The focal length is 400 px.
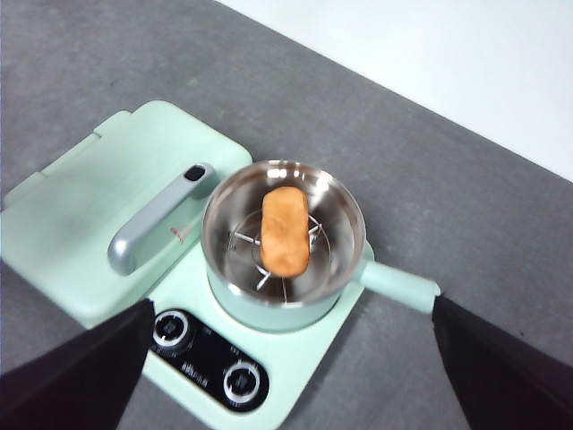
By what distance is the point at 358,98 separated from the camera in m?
0.690

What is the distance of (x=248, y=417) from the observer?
0.368 meters

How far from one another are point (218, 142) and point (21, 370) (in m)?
0.423

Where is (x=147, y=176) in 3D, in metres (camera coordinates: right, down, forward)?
(-0.163, -0.042, 0.450)

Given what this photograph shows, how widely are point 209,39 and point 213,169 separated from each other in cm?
39.9

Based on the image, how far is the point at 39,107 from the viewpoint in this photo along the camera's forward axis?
23.57 inches

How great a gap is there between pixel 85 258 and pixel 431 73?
0.570m

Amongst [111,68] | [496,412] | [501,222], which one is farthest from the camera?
[111,68]

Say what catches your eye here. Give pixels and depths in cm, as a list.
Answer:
- dark control panel (207, 358): 38.9 cm

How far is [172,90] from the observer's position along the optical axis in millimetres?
650

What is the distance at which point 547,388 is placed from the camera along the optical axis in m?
0.074

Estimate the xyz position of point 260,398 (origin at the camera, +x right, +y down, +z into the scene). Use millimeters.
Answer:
(-30, 171, 376)

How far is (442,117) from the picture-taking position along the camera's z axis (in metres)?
0.688

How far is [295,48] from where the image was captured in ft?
2.427

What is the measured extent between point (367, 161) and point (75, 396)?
1.866ft

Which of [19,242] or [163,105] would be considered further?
[163,105]

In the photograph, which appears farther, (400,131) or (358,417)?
(400,131)

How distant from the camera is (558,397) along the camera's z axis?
7.2 cm
